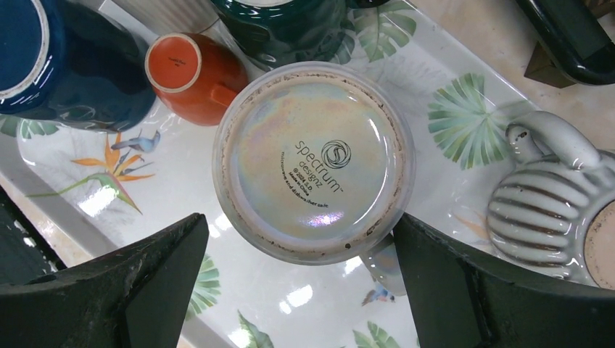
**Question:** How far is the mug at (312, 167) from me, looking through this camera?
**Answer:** Approx. 5.1 inches.

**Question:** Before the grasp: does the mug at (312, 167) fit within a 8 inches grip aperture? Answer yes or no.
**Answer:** Yes.

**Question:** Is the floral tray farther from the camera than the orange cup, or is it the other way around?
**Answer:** The floral tray.

